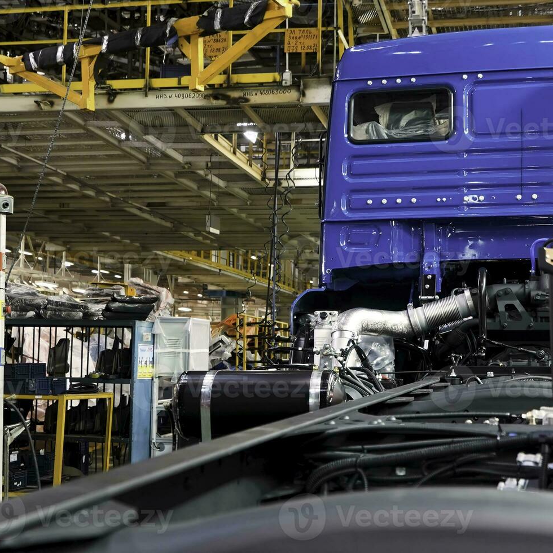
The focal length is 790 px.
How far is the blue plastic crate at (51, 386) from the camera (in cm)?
762.1
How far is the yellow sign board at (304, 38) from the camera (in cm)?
894.5
